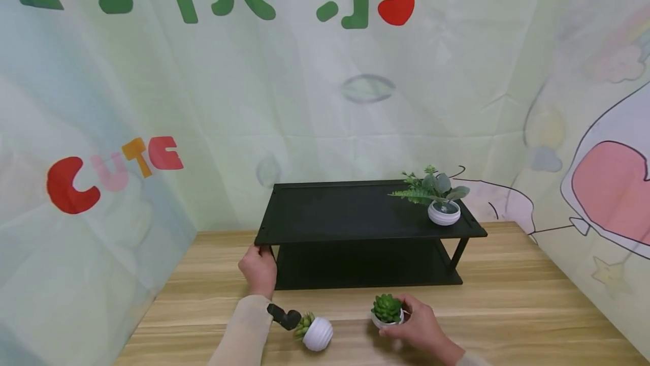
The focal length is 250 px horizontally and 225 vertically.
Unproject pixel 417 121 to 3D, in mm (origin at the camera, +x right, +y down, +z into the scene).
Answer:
(194, -159, 580)

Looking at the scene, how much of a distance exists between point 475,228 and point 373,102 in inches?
14.60

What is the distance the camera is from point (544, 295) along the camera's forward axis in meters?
0.561

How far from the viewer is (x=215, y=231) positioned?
2.431 feet

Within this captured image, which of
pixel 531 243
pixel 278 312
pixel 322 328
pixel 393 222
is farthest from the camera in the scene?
pixel 531 243

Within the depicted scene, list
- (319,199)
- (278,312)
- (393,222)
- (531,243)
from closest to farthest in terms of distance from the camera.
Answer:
(278,312) < (393,222) < (319,199) < (531,243)

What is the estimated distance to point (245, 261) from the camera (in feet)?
1.518

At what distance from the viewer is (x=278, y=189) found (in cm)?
63.8

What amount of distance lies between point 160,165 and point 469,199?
0.835 meters

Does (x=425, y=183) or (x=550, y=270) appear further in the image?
(x=550, y=270)

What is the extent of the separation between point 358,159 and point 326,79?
22.1cm

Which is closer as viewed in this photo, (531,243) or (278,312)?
(278,312)

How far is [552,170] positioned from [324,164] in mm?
573

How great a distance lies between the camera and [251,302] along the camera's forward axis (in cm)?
41.7

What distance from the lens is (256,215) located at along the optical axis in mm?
725

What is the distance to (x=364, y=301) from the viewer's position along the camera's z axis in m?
0.565

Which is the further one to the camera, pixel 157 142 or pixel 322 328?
pixel 157 142

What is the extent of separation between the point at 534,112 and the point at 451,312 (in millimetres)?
546

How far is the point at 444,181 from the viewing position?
525 mm

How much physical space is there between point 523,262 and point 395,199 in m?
0.382

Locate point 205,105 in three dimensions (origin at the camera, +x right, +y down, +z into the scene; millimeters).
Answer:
(-280, -186, 535)

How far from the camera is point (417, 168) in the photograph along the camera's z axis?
647mm

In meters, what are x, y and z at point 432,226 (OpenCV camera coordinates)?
(0.210, 0.103, 0.534)
